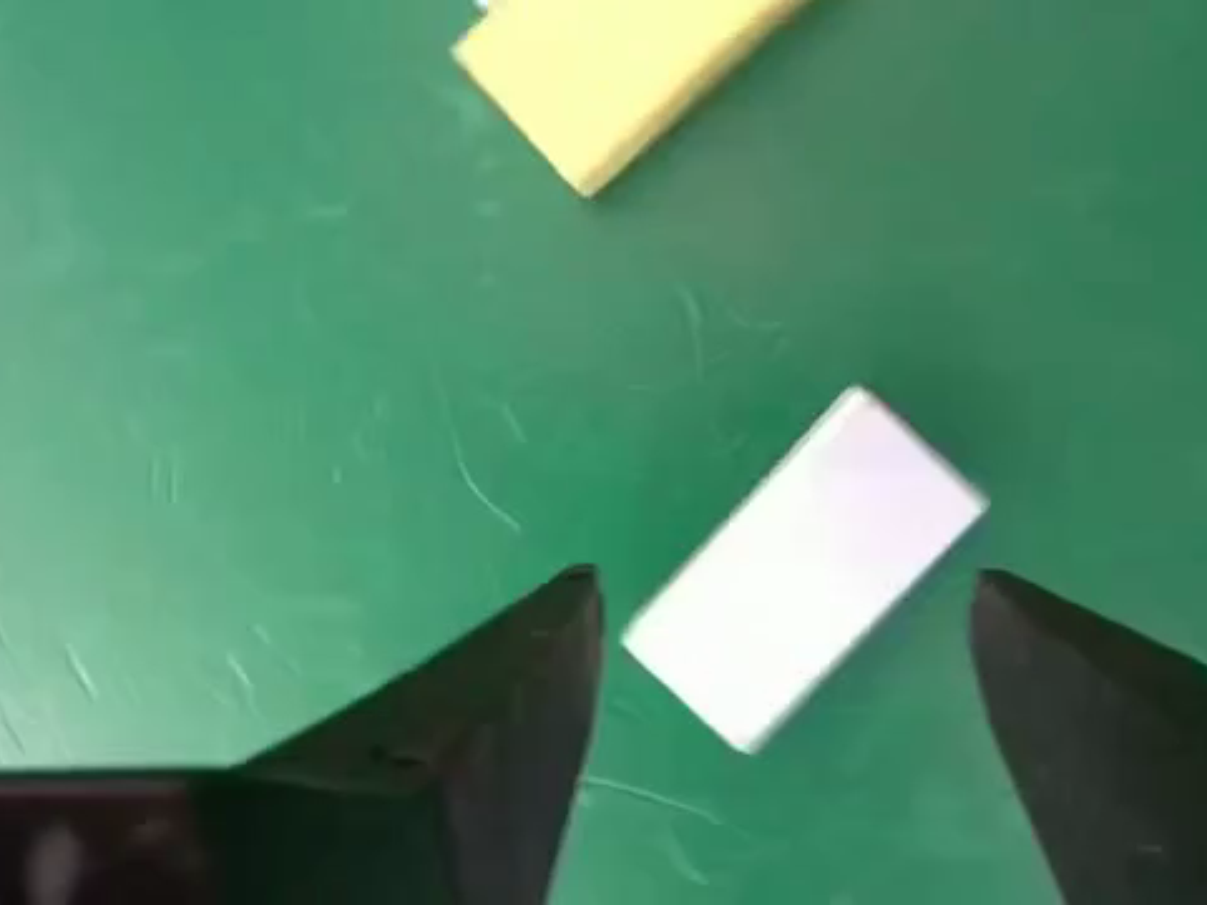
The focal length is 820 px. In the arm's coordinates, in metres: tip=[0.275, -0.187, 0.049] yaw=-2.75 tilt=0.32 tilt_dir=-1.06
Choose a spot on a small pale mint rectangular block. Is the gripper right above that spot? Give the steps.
Small pale mint rectangular block: at (803, 566)
Going straight down, the gripper lands at: (783, 568)
Error right in the image ≈ 0.004 m
Error up in the image ≈ 0.001 m
Image right, in the arm's axes = (cos(yaw), sin(yaw)) = (cos(-2.75), sin(-2.75)) = (-0.924, -0.382)
Image up, in the arm's axes = (-sin(yaw), cos(yaw)) = (0.382, -0.924)
Move = error right × image right + error up × image up = 0.004 × (-0.924, -0.382) + 0.001 × (0.382, -0.924) = (-0.003, -0.002) m
Goal = tip + move = (0.275, -0.187) + (-0.003, -0.002) = (0.272, -0.189) m
Length of the move = √((-0.003)² + (-0.002)²) = 0.004 m
Lined up (within 0.02 m)? 0.004 < 0.02, so yes
